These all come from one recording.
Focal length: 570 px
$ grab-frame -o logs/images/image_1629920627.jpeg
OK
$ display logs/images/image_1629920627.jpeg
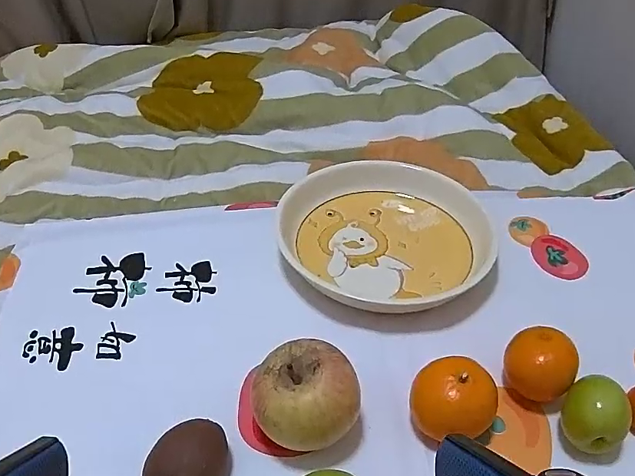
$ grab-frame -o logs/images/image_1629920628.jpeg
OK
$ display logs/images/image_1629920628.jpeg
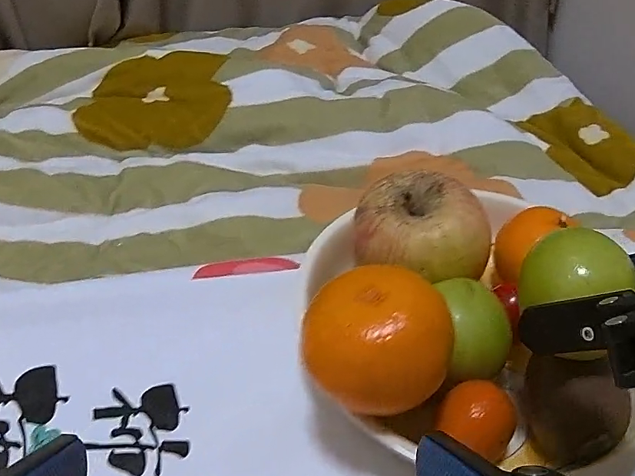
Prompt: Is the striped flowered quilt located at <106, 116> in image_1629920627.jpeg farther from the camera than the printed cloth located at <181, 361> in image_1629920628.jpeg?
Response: Yes.

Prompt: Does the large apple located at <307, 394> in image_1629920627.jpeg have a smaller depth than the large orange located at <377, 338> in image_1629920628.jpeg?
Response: No.

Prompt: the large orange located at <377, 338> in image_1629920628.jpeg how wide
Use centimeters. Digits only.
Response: 5.8

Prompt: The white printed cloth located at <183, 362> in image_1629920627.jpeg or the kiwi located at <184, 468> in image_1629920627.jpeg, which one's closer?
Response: kiwi

